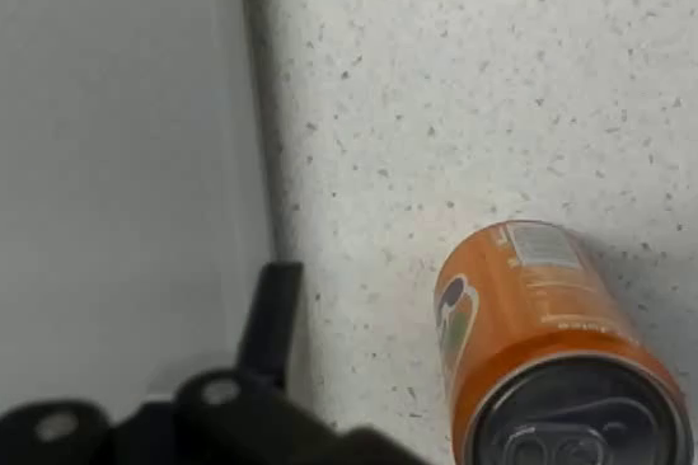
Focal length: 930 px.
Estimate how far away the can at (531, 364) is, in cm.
22.5
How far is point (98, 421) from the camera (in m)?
0.111
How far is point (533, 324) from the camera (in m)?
0.226
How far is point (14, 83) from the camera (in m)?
0.295
